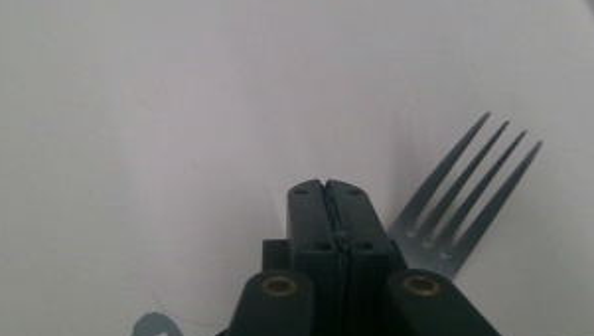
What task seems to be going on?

Possibly picking up cutlery

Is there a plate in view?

No, no plate is visible.

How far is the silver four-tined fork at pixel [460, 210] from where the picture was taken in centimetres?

about 13.5 cm

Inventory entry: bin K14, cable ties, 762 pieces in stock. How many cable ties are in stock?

There are 762 pieces in stock.

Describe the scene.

A dark gripper with its jaws together reaches in from the bottom over a plain, pale surface. A metal fork lies to the right, partly hidden by the gripper, with its tines pointing to the upper right. A rounded grey object peeks in at the bottom left.

